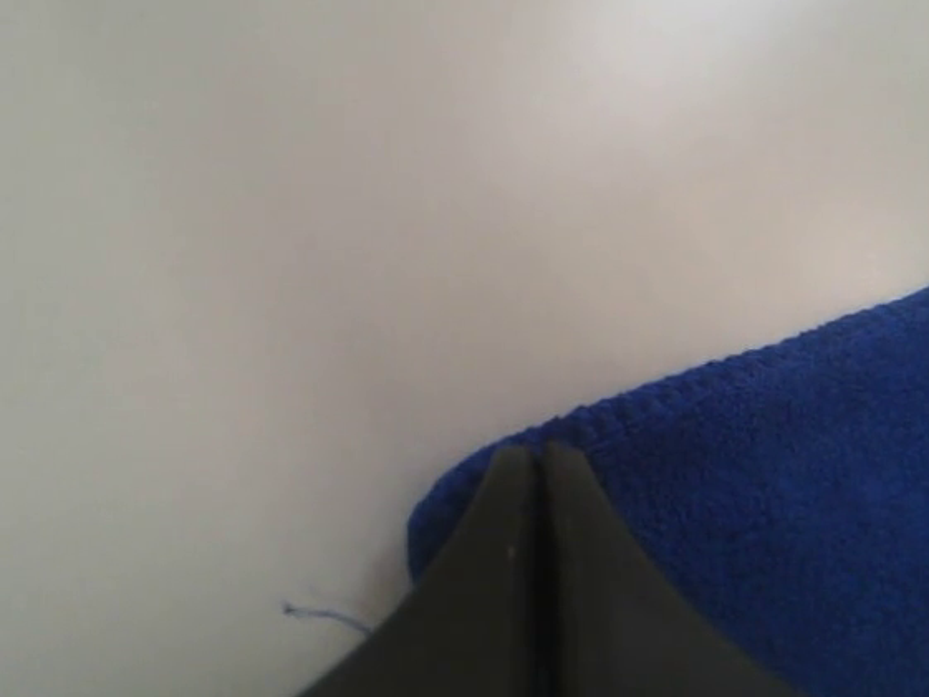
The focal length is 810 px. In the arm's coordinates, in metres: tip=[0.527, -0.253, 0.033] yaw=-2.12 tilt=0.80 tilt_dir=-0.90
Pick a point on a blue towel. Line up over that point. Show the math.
Blue towel: pixel (840, 487)
Going straight down, the gripper lands at: (499, 522)
Offset right in the image ≈ 0.053 m
Offset up in the image ≈ 0.007 m
Image right, in the arm's axes = (cos(yaw), sin(yaw)) = (cos(-2.12), sin(-2.12)) = (-0.522, -0.853)
Image up, in the arm's axes = (-sin(yaw), cos(yaw)) = (0.853, -0.522)
Move = offset right × image right + offset up × image up = 0.053 × (-0.522, -0.853) + 0.007 × (0.853, -0.522) = (-0.022, -0.049) m
New position = tip + move = (0.527, -0.253) + (-0.022, -0.049) = (0.505, -0.302) m
Length of the move = √((-0.022)² + (-0.049)²) = 0.054 m
Lined up before the move (within 0.02 m)? 0.054 ≥ 0.02, so no
